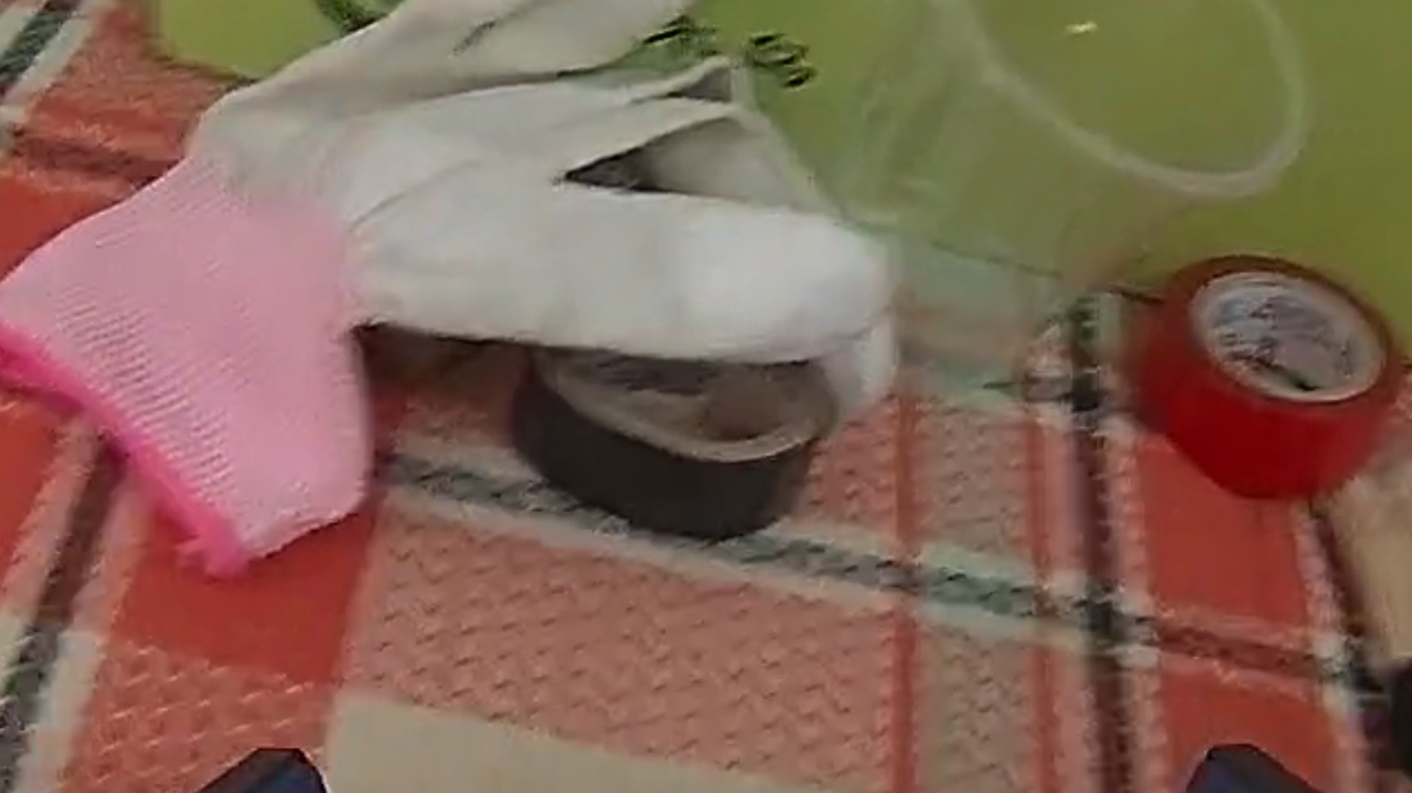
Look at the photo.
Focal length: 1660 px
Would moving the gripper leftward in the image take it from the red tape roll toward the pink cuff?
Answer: yes
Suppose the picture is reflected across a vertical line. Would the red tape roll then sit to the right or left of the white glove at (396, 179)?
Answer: left
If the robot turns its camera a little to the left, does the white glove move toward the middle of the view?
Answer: yes
